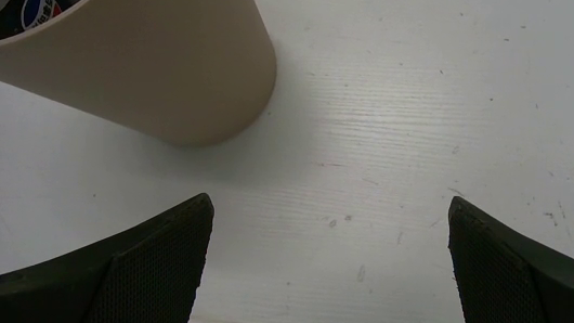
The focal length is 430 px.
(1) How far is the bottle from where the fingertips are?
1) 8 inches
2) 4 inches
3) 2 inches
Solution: 1)
